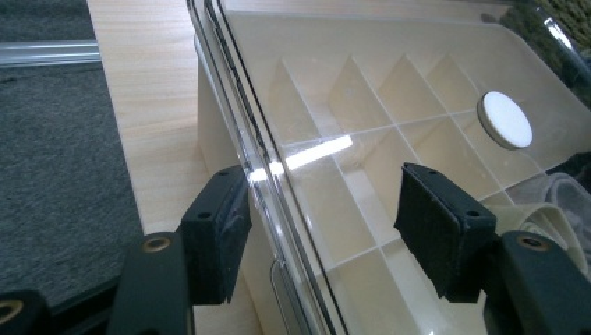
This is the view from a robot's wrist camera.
Q: Does pixel (282, 43) lie farther from the camera than pixel (60, 221)? (yes/no)
A: no
Q: Quick one: pixel (411, 166) nearer the lens than pixel (361, 299)? (yes/no)
A: yes
Q: what depth is pixel (388, 197) at
(in centimeters) Round it. Write numbers in words.
A: twenty-two centimetres
Q: Tell me which of pixel (172, 63) and pixel (184, 204) is more distant from the lens.
A: pixel (172, 63)
Q: How far apart, point to point, are pixel (184, 204) and pixel (361, 299), in centimeters? Round it. Write numbers in words.
A: eleven centimetres
